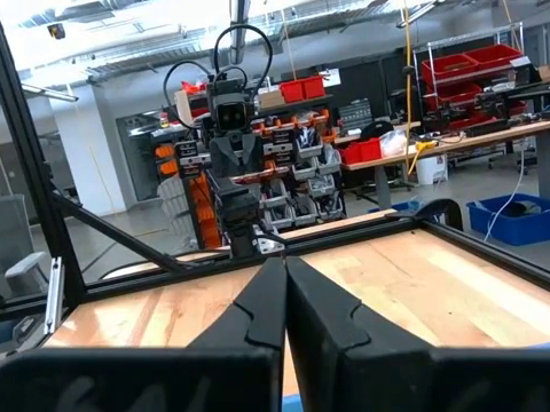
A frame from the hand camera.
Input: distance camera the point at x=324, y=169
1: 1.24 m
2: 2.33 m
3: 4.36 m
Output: 2: 2.33 m
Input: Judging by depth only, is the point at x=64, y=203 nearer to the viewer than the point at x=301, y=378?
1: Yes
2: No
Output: 2: No
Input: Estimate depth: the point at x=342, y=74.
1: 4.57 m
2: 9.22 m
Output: 1: 4.57 m
